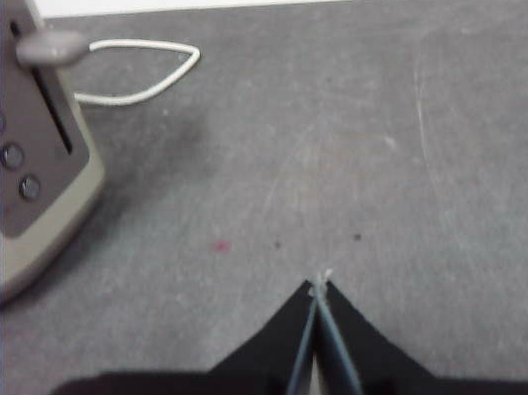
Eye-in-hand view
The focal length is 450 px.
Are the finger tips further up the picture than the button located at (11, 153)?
no
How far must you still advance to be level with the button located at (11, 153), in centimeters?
10.7
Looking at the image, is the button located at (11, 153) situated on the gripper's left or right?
left
